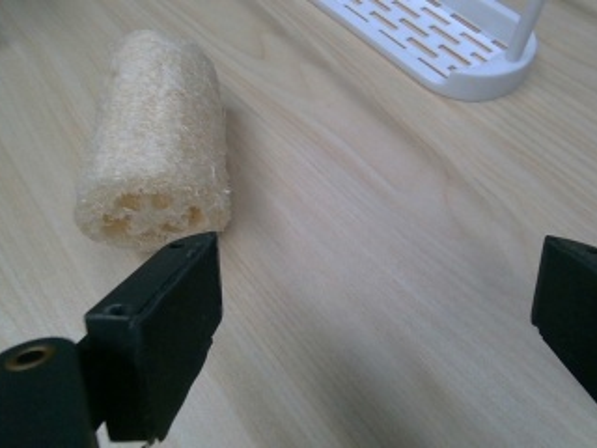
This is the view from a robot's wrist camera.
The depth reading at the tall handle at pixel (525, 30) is 176 millimeters.
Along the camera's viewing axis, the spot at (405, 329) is 145 millimeters out.
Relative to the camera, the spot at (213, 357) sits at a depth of 147 millimeters.
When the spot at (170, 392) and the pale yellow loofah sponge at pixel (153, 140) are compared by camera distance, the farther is the pale yellow loofah sponge at pixel (153, 140).
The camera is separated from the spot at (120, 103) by 147 millimeters.
